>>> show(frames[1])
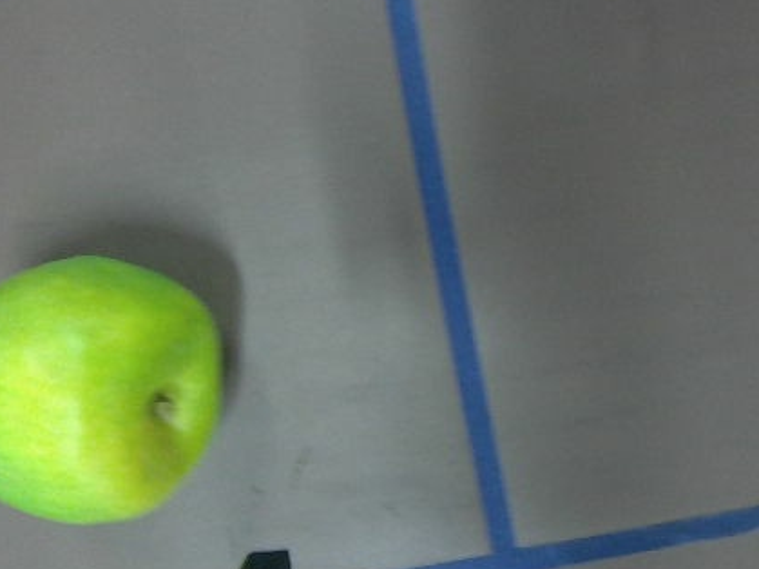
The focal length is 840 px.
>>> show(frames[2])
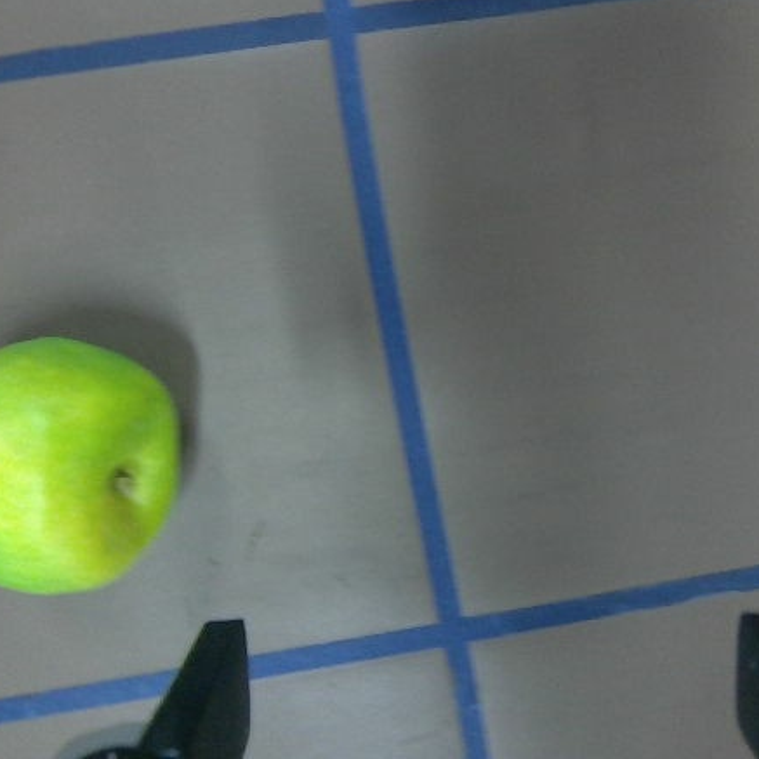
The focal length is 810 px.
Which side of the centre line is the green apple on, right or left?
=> Left.
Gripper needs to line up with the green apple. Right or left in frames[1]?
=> Left.
